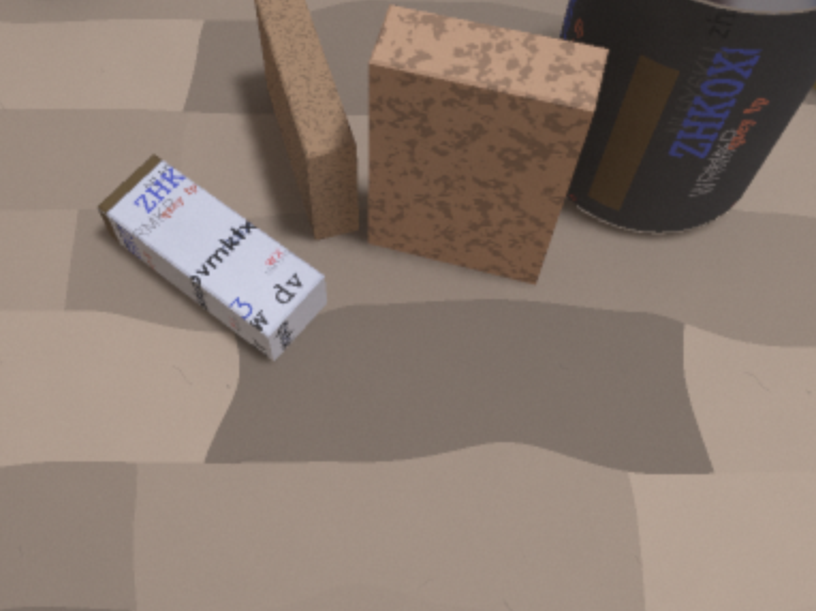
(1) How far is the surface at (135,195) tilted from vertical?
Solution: 90°
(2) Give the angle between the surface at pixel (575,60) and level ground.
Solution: 0°
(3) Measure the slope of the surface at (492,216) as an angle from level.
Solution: 90°
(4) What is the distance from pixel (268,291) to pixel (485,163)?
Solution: 7.7 cm
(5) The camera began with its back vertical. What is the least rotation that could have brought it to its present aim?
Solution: 64°
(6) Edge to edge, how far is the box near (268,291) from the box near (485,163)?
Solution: 2.6 cm
